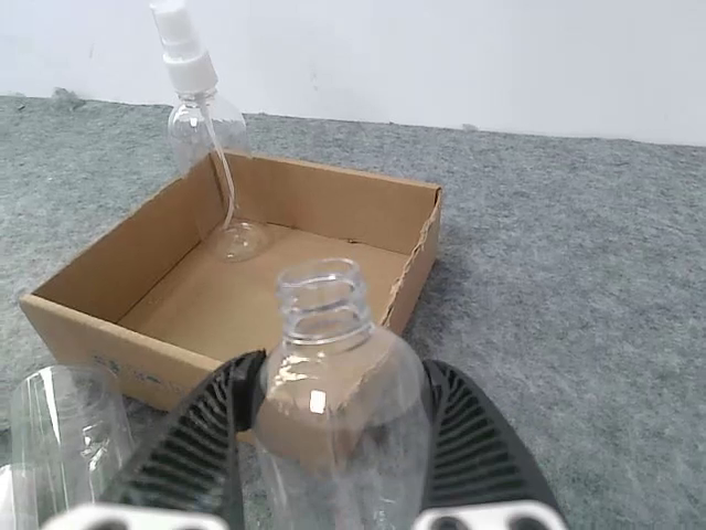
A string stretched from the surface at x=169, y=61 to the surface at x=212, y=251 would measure 12.2 centimeters.
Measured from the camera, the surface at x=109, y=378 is 22.8 centimeters away.
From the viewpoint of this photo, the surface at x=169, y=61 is 24.2 centimeters away.
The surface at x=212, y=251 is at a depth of 32.5 centimeters.
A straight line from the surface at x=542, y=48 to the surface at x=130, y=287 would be 34.9 centimeters long.
